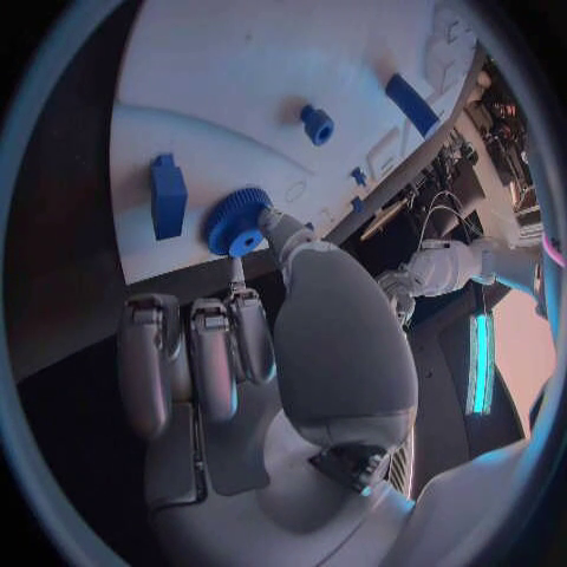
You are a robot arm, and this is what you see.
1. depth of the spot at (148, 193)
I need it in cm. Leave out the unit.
6.6
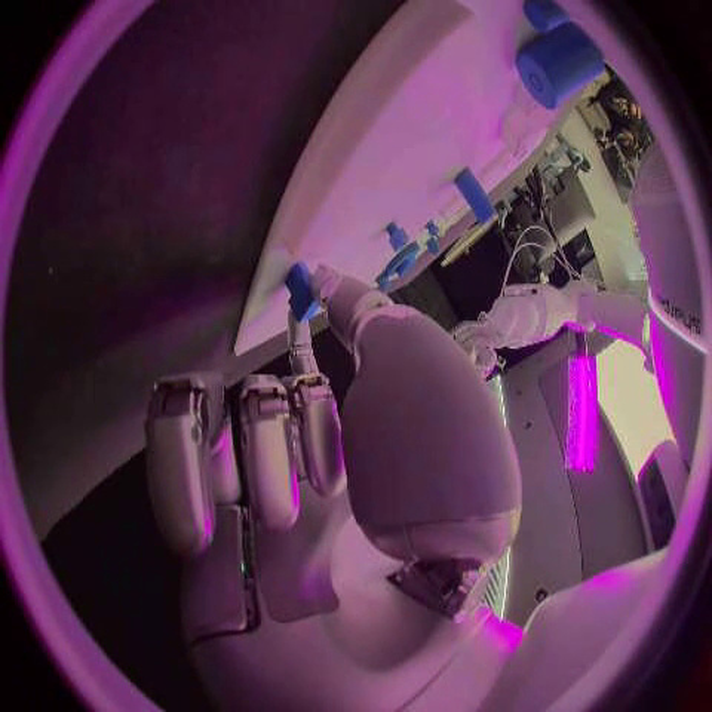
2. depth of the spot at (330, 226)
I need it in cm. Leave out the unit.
8.8
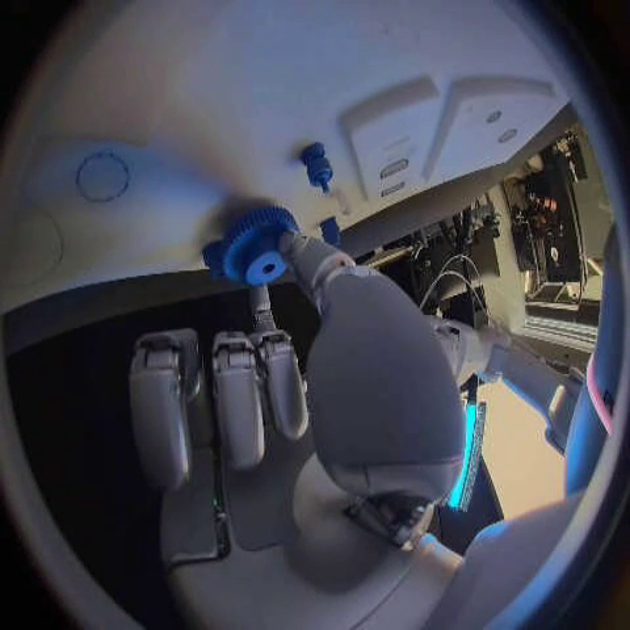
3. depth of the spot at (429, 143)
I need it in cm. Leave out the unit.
9.0
